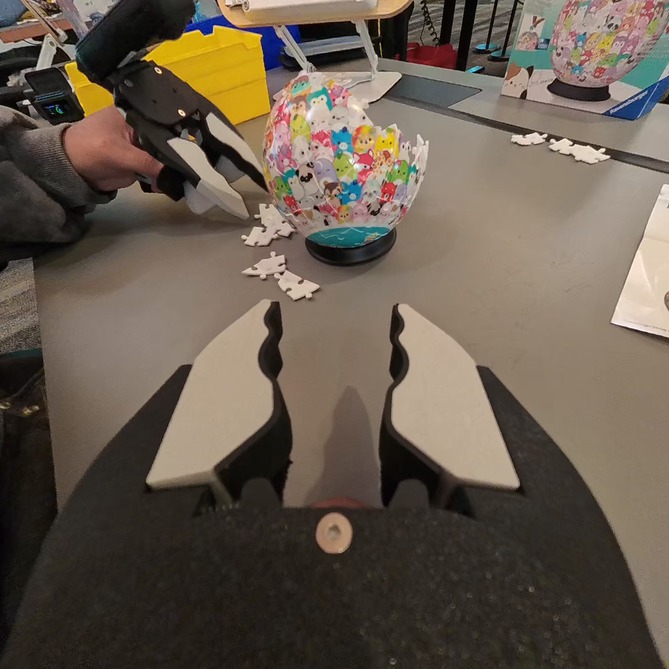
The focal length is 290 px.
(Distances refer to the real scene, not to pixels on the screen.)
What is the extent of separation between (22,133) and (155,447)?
1.364 feet

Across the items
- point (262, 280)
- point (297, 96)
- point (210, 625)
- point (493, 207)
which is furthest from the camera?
point (493, 207)

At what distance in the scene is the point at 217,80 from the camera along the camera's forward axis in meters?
0.47

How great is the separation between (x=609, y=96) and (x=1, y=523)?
0.71m

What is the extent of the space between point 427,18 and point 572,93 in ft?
10.56

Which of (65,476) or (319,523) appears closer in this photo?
(319,523)

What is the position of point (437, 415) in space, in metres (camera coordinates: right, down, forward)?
(0.026, 0.021, 0.075)

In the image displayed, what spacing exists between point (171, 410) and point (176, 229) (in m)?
0.34

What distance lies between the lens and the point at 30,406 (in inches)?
9.16

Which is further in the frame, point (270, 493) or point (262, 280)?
point (262, 280)

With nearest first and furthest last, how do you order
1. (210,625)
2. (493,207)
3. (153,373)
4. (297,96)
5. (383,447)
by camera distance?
1. (210,625)
2. (383,447)
3. (297,96)
4. (153,373)
5. (493,207)

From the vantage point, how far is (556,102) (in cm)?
41.6

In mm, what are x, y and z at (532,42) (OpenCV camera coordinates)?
(277, -406, 401)

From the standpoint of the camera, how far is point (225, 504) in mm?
66

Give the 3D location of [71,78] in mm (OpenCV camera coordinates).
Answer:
(-448, -437, 502)

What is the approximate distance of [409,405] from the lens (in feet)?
0.26

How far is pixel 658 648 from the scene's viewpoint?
0.12m

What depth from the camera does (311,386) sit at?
20.5cm

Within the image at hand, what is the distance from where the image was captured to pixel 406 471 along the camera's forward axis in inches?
2.78

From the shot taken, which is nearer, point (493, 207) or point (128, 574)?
point (128, 574)

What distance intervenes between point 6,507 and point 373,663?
0.25 metres

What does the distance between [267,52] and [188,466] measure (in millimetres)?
948

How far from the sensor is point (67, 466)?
0.631 feet
